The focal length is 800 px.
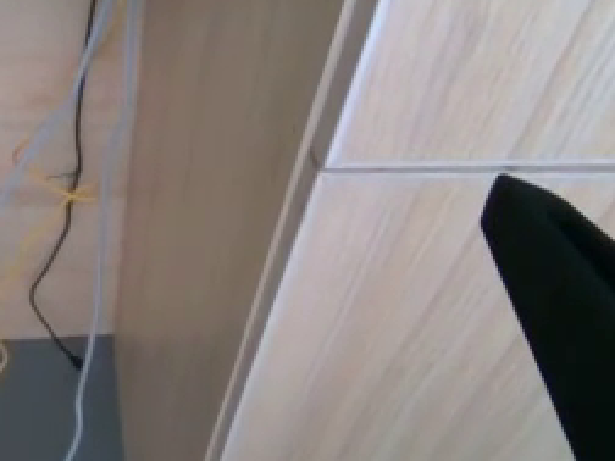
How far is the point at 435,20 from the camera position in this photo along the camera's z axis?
14.40 inches

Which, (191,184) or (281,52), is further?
(191,184)

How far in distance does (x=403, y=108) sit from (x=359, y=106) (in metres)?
0.023

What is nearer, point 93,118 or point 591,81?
point 591,81

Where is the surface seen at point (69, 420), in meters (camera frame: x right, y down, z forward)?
(-0.332, 0.270, 1.087)

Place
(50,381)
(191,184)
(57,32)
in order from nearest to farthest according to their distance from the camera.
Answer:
(191,184)
(57,32)
(50,381)

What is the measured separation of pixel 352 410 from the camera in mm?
551

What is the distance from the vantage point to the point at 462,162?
17.83 inches

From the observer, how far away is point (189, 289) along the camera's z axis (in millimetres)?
647

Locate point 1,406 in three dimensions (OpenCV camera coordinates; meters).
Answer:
(-0.428, 0.251, 1.073)

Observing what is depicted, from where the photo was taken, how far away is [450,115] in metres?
0.420

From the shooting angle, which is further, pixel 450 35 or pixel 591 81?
pixel 591 81

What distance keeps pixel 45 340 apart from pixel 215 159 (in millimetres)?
715

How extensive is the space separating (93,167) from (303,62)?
590 millimetres

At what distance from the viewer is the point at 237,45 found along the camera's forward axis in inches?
19.39

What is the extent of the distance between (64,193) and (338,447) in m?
0.524

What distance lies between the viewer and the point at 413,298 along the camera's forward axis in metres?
0.480

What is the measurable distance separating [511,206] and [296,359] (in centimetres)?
37.2

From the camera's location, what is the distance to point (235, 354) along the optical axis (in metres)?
0.515

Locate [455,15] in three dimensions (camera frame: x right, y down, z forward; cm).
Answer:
(5.9, -9.0, 36.6)

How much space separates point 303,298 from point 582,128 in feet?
0.543

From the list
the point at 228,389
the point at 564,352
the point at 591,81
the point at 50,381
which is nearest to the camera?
the point at 564,352

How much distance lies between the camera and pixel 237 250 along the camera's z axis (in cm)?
51.1
